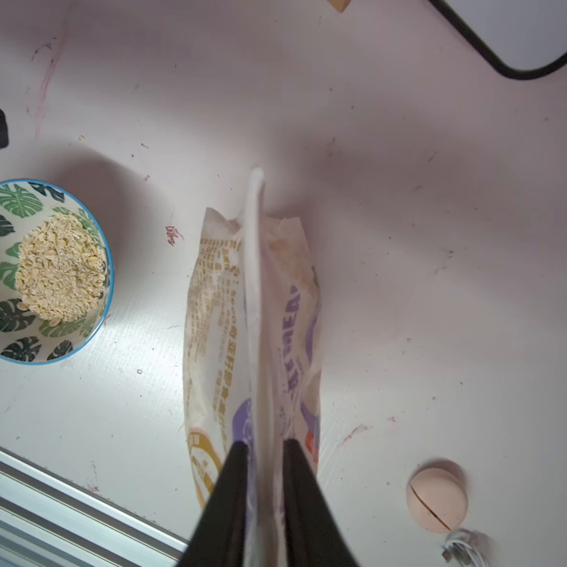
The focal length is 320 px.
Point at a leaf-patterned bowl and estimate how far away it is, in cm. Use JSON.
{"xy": [9, 314], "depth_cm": 25.0}
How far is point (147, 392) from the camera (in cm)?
28.5
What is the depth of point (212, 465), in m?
0.126
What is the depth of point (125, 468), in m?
0.291
